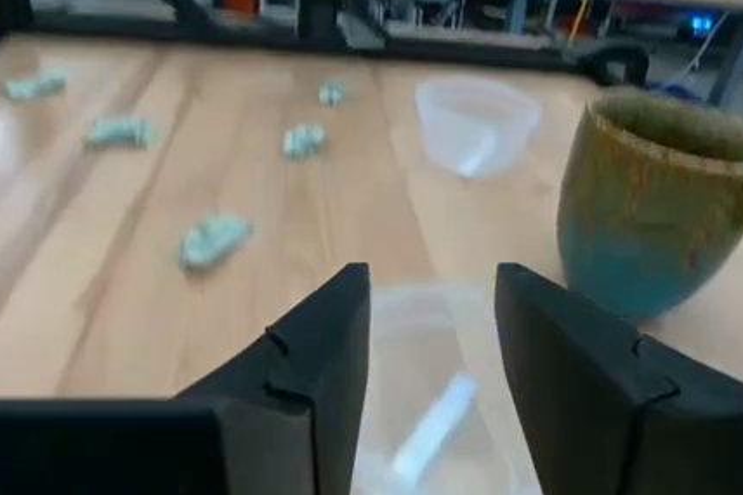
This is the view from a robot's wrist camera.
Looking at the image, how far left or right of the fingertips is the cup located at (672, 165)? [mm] right: 128
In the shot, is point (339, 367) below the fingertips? yes
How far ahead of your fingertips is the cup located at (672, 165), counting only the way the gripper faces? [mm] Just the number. 155
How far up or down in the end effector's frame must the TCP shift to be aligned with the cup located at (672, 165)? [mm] down: 26
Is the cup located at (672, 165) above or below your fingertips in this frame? above
